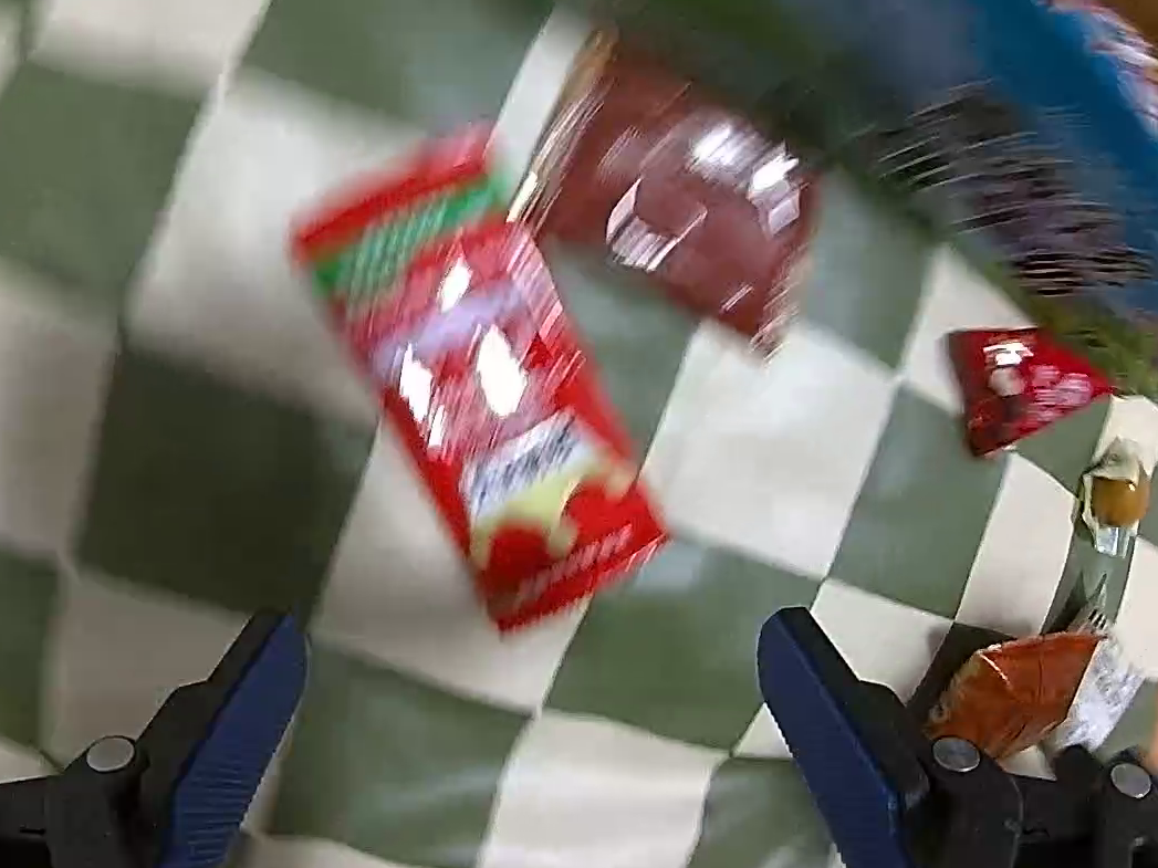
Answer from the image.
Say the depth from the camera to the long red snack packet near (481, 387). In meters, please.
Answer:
0.177 meters
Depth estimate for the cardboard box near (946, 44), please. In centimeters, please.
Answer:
12.2 centimeters
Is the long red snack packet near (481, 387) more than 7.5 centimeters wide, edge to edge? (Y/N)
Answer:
N
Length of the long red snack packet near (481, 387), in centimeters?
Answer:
12.7 centimeters
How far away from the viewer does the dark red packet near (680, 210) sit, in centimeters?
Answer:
18.0 centimeters
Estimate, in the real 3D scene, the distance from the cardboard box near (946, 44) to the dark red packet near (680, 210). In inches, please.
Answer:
3.5 inches
